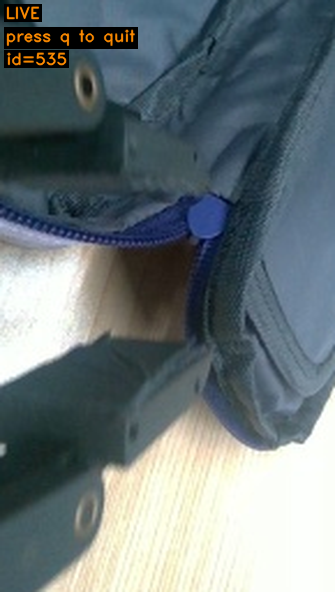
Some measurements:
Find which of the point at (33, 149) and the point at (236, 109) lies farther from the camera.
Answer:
point at (236, 109)
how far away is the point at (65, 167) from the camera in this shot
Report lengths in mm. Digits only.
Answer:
71
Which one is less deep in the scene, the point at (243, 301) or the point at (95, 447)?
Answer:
point at (95, 447)
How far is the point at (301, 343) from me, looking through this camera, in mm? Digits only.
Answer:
159
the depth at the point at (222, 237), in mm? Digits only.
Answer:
128
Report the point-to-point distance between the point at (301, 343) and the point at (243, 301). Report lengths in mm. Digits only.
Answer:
42
